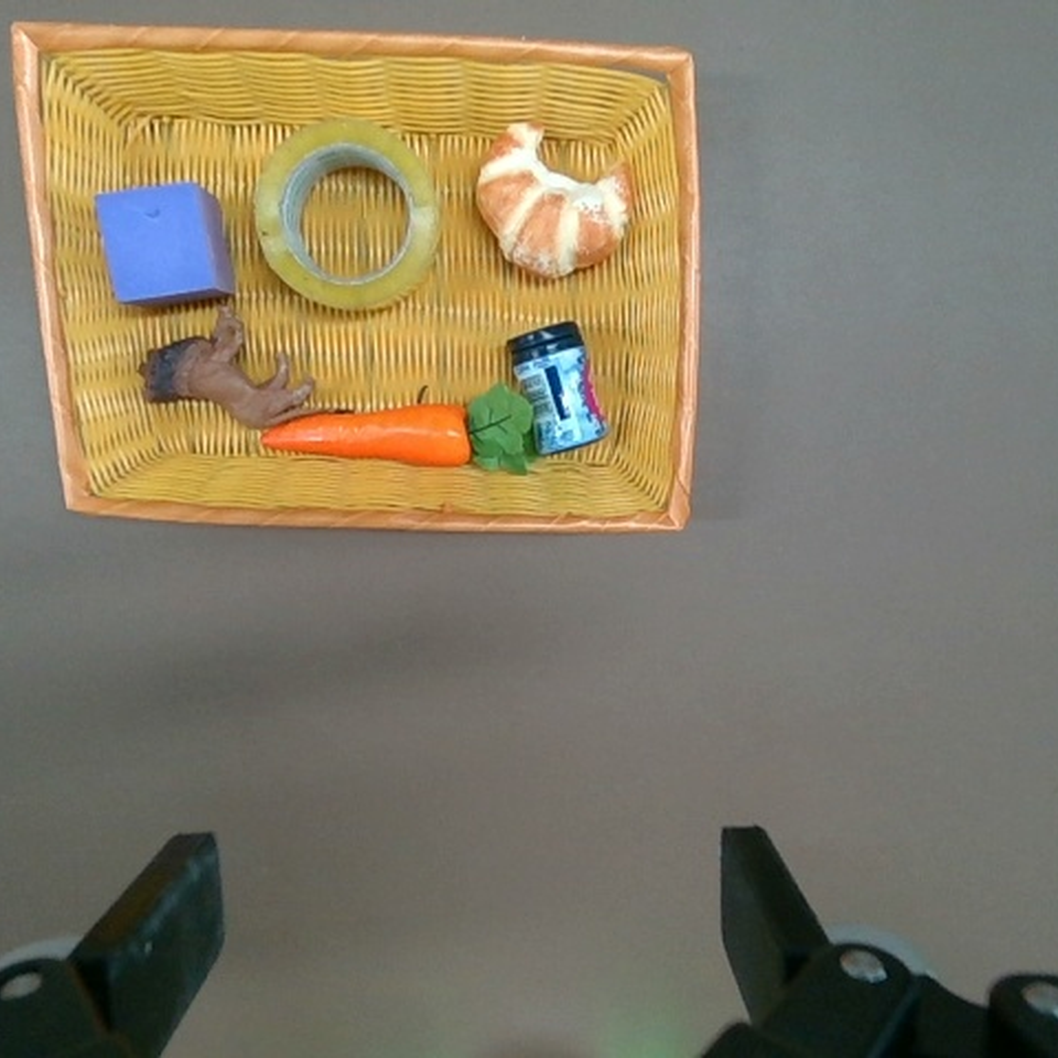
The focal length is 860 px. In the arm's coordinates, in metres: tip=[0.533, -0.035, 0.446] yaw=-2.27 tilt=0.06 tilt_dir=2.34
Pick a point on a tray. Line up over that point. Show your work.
Tray: pixel (668, 263)
Going straight down, the gripper lands at: (509, 519)
Offset right in the picture ≈ 0.102 m
Offset up in the picture ≈ 0.159 m
Picture right, in the arm's axes = (cos(yaw), sin(yaw)) = (cos(-2.27), sin(-2.27)) = (-0.644, -0.765)
Picture up, in the arm's axes = (-sin(yaw), cos(yaw)) = (0.765, -0.644)
Move = offset right · picture right + offset up · picture up = 0.102 · (-0.644, -0.765) + 0.159 · (0.765, -0.644) = (0.056, -0.180) m
New position = tip + move = (0.533, -0.035) + (0.056, -0.180) = (0.589, -0.215) m
Distance to move = √(0.056² + (-0.180)²) = 0.189 m
Already lined up (within 0.02 m)? 0.189 ≥ 0.02, so no
